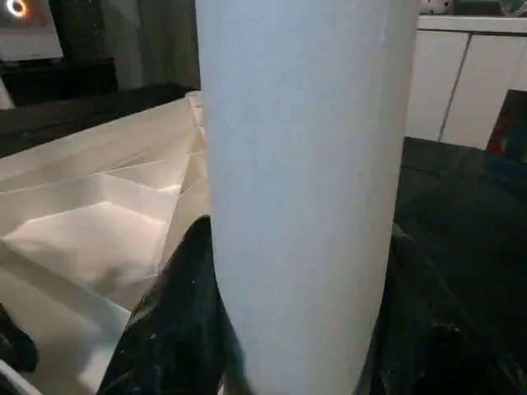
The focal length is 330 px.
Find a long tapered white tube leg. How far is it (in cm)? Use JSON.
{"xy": [306, 77], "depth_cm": 5.2}
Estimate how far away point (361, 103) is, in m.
0.055
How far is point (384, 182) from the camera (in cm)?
6.3
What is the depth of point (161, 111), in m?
0.523
